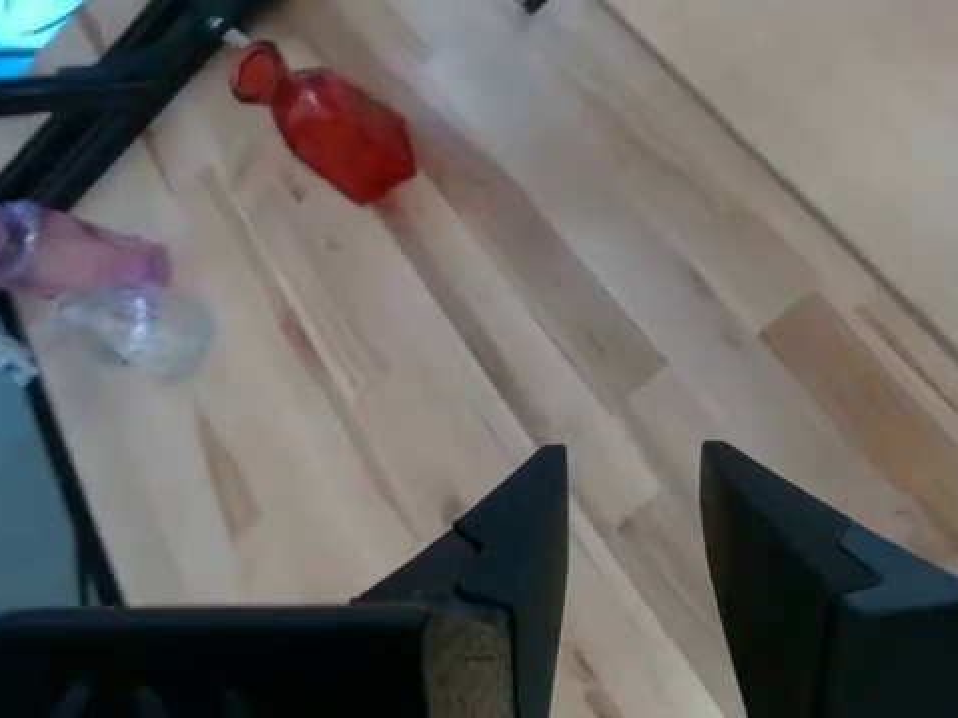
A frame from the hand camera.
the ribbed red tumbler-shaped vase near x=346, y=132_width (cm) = 5.3
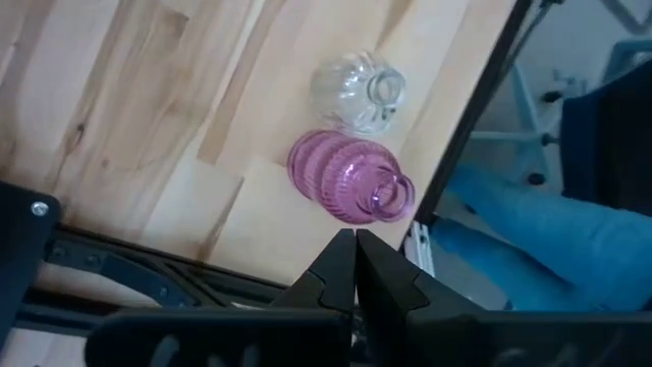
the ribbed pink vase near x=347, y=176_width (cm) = 5.6
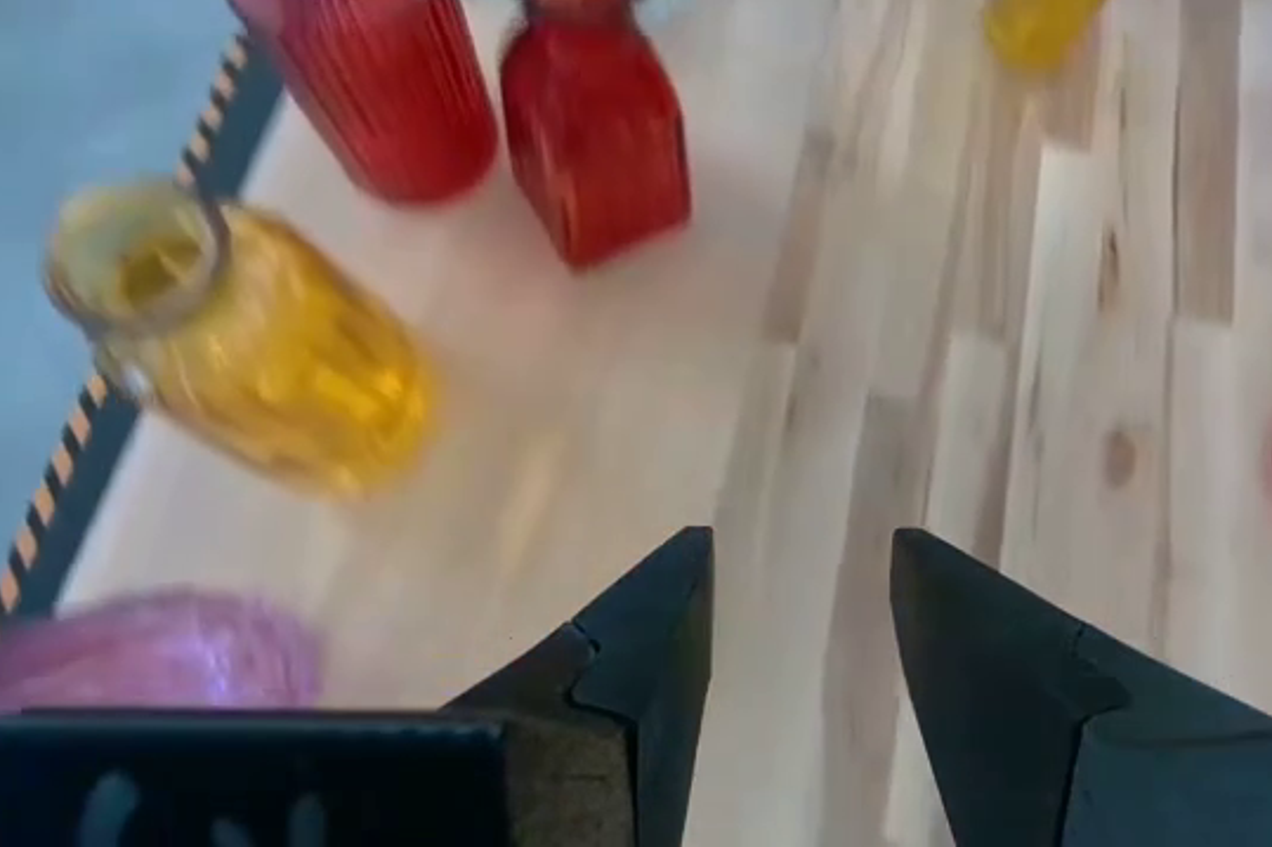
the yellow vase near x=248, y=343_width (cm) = 5.4
